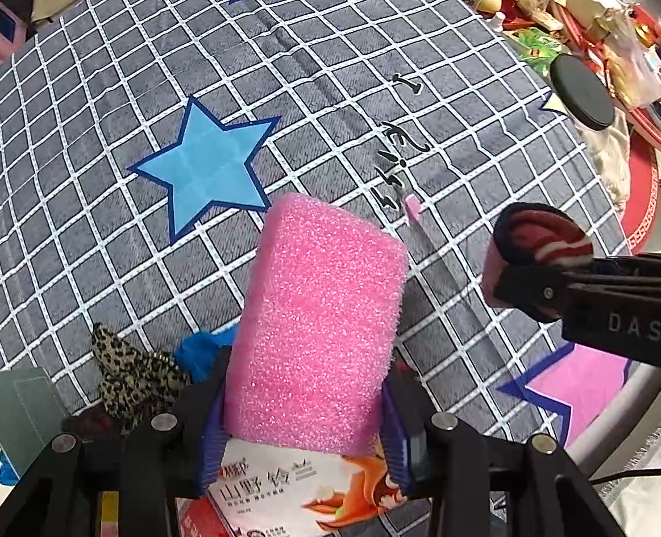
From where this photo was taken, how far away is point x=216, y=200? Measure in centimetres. about 26.8 centimeters
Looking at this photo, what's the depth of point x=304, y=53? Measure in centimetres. about 29.0 centimeters
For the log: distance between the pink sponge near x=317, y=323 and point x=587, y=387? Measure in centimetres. about 34.1 centimeters
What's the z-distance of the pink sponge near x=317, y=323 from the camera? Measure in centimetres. about 9.2 centimeters
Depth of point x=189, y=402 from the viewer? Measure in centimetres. about 8.1 centimeters
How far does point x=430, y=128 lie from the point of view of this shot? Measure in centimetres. about 29.3 centimeters
